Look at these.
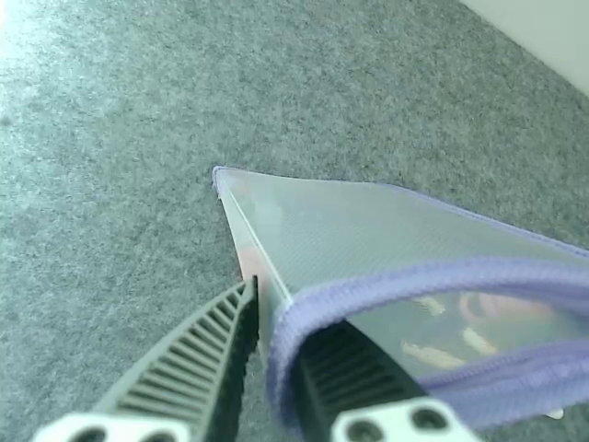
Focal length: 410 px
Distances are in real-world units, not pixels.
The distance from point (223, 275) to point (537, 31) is 0.386 m.
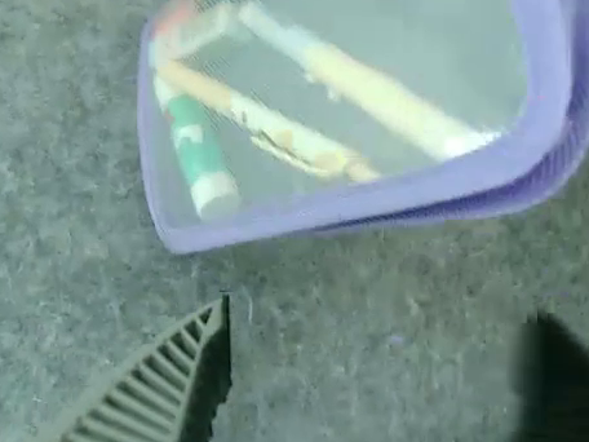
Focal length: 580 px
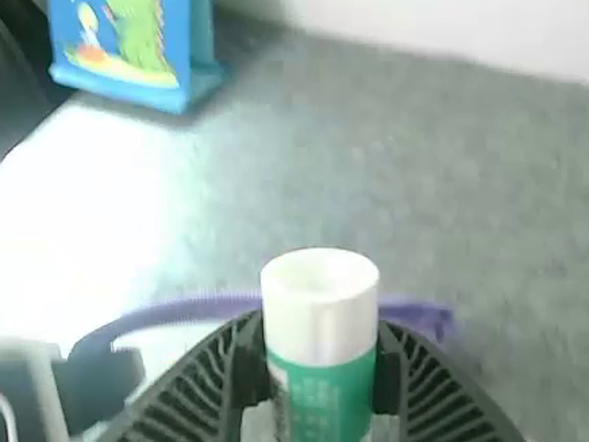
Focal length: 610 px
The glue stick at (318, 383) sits 0.116 m from the camera.
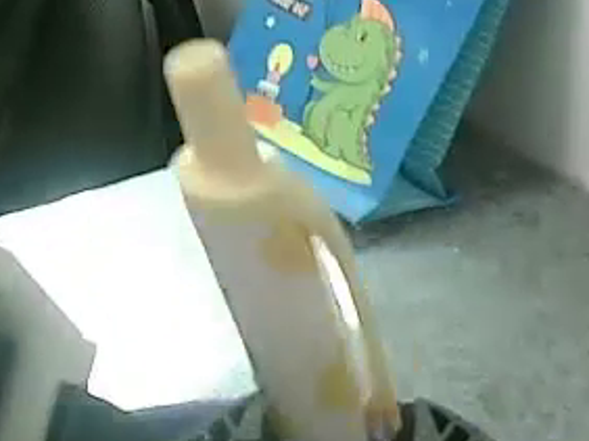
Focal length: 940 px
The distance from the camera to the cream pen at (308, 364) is 0.115 m.
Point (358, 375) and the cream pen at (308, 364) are 0.007 m apart.
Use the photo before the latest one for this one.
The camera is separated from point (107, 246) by 0.543 m.
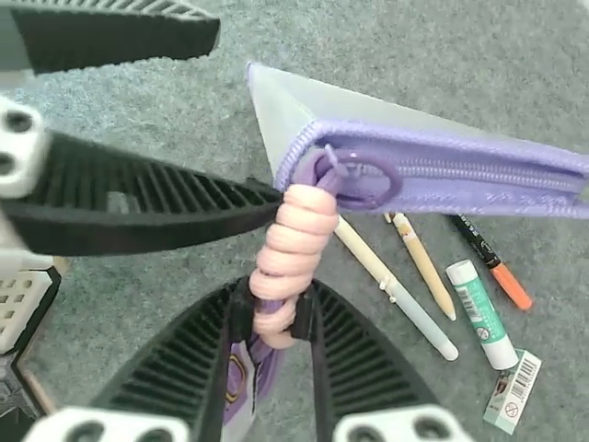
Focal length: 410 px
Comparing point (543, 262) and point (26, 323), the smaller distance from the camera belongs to point (26, 323).
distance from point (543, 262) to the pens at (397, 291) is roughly 0.131 m
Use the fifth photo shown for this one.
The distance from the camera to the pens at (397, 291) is 0.304 m.
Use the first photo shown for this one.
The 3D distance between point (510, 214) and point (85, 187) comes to 0.336 m.
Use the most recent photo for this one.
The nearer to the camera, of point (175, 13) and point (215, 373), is point (215, 373).
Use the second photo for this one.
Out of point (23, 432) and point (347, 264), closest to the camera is point (23, 432).
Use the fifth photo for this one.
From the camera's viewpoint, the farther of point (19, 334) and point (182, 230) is point (19, 334).
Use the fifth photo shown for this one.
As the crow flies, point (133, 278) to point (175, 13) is 0.201 m.
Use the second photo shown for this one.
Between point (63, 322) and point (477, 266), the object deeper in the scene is point (477, 266).
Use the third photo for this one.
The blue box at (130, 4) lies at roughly 0.618 m from the camera.
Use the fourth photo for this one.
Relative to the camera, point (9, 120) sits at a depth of 0.810 m.
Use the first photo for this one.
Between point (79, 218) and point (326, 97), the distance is 0.203 m.
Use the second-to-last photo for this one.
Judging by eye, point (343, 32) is 0.601 m from the camera.
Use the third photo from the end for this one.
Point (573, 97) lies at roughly 0.479 m from the camera.
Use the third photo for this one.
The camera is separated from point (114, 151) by 0.626 m.
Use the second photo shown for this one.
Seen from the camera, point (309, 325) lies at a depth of 0.306 m.
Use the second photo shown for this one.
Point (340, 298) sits 0.312 m from the camera.
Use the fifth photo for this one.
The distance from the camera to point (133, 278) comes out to 0.284 m.
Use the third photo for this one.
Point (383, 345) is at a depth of 0.121 m.
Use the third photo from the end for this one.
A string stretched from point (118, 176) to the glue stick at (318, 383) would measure 0.518 m.
